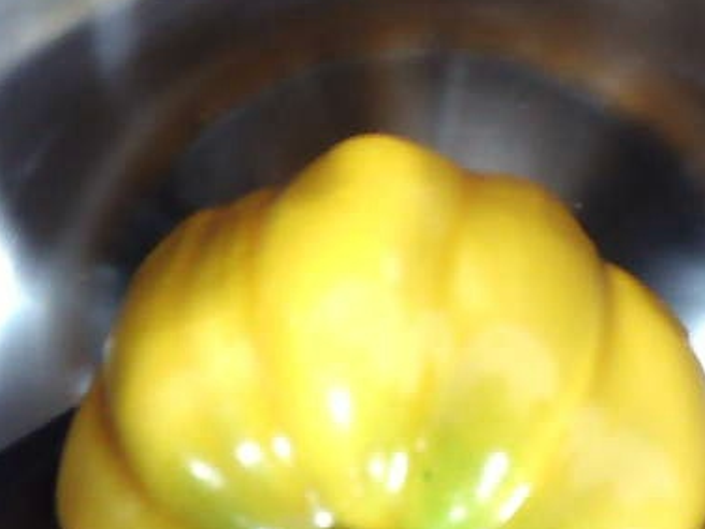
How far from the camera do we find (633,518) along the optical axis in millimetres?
72

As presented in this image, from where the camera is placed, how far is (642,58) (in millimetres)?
115

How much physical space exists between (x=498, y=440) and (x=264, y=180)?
0.073 m

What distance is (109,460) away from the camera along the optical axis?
82 millimetres

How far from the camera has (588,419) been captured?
7.4 cm

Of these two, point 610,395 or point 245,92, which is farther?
point 245,92

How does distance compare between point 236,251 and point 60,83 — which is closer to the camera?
point 236,251

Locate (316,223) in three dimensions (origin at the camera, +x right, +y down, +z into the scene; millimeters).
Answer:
(-3, -4, 78)

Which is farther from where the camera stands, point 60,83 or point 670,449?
point 60,83

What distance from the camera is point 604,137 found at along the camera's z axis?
121 mm

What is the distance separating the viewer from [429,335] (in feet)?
0.240

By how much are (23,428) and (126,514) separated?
0.068 m

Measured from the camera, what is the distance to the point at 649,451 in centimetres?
7.4

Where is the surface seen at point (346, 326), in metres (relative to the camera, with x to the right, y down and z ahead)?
(0.000, 0.005, 0.072)

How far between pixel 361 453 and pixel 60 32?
90mm

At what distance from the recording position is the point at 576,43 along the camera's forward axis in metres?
0.116

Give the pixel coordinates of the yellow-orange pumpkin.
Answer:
(380,328)

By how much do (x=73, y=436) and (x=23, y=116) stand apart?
0.073 meters
